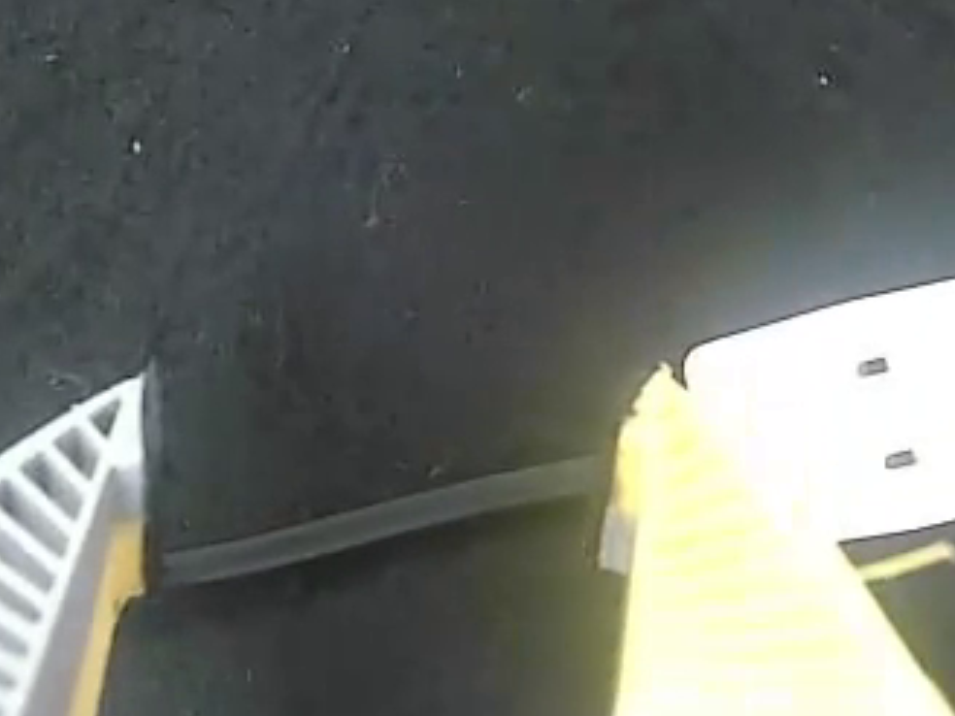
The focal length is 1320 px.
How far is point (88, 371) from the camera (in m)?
0.173
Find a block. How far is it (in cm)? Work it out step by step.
Position in the image: (909, 397)
Edges: (877, 294), (933, 526)
Apparent span = √((933 − 877)² + (526 − 294)²) = 239 px
True span ≈ 3.0 cm
Depth = focal length × true span ÷ apparent span = 1320 × 3.0 ÷ 239 = 16.6 cm
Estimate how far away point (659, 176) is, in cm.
19.7
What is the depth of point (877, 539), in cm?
18.4
